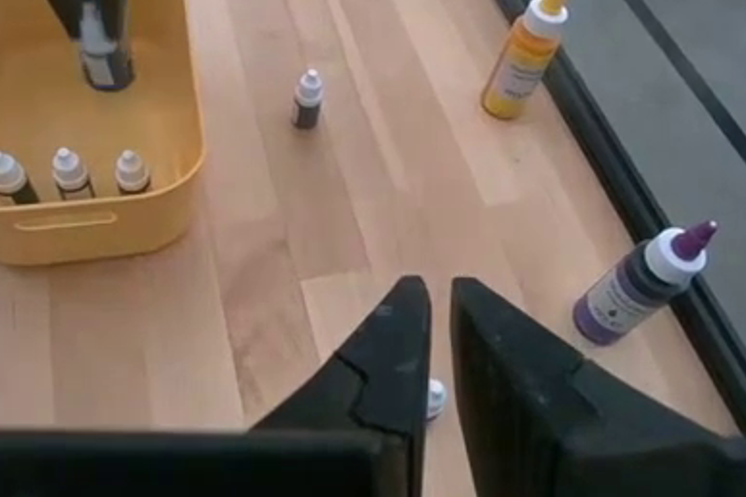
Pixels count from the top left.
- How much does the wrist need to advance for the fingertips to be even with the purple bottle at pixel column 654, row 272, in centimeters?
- ~20.6 centimeters.
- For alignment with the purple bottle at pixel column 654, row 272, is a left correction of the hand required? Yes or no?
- No.
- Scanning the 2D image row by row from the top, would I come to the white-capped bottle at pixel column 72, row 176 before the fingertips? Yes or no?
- Yes.
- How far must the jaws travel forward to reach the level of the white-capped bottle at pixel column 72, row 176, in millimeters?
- ~242 millimeters.
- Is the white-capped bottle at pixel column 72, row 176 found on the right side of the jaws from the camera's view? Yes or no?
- No.
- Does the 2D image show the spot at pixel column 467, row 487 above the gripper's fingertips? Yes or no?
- No.
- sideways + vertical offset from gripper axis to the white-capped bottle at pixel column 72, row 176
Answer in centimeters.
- 17.9 centimeters left / 4.8 centimeters down.
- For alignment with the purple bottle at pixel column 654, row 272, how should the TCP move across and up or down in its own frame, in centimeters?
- 14.1 centimeters right / 9.0 centimeters down.
